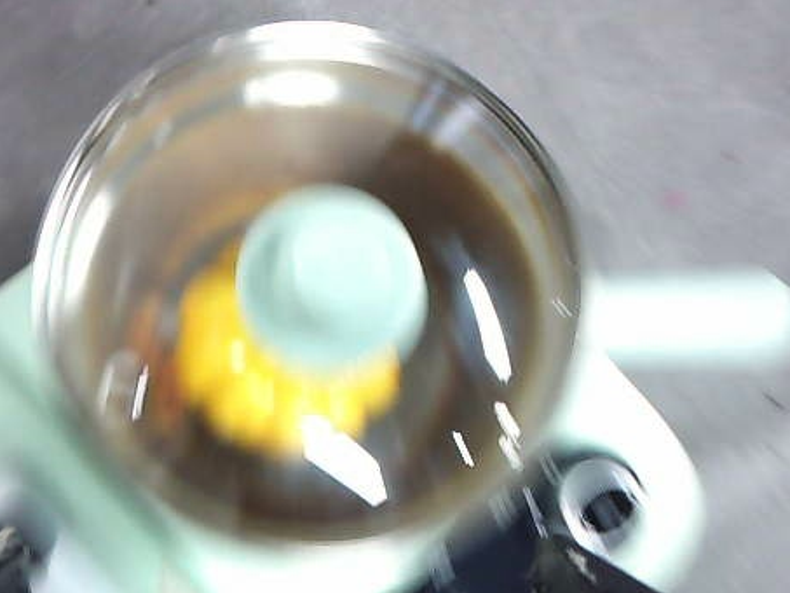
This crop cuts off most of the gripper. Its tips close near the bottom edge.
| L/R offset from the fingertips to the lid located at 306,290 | right by 0.4 centimeters |
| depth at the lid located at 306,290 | 18.9 centimeters |
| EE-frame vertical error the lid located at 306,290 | up by 2.4 centimeters |
